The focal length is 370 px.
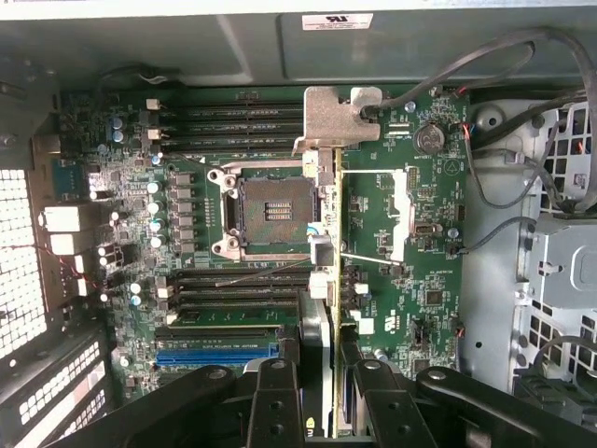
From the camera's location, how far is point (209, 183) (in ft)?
0.909

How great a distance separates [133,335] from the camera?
297 mm

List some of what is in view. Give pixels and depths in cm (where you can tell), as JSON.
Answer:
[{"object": "motherboard", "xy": [419, 233]}, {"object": "CPU socket", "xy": [270, 210], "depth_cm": 27.9}]

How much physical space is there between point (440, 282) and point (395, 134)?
0.395 feet

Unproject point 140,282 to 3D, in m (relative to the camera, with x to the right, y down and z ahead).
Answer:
(-0.124, 0.042, 0.289)

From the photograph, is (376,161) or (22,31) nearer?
(22,31)

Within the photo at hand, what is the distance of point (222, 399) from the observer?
95 mm

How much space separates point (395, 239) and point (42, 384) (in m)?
0.238

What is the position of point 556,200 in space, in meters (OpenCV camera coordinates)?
(0.184, -0.020, 0.258)

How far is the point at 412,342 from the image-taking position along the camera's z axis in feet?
0.974

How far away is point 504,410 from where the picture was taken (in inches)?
3.29

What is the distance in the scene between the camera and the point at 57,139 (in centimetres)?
24.9

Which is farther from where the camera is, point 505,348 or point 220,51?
point 505,348

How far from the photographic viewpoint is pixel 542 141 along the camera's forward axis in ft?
0.933

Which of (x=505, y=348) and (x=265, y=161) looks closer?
(x=265, y=161)

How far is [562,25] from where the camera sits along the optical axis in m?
0.164

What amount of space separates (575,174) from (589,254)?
0.253 feet

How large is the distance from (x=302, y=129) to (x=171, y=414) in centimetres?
22.1
